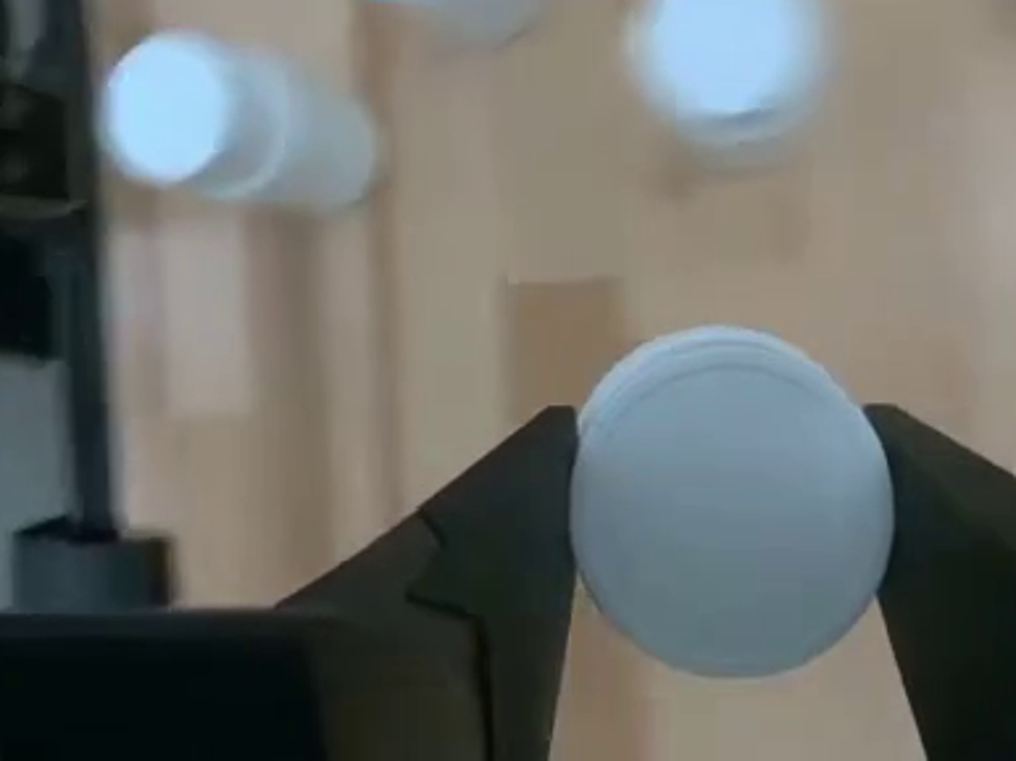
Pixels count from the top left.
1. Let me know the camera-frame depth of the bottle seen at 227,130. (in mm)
about 199 mm
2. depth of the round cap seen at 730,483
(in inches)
about 3.6 in
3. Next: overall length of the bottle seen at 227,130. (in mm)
about 74 mm
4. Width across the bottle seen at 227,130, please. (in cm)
about 3.8 cm
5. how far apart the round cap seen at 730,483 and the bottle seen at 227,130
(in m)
about 0.163 m
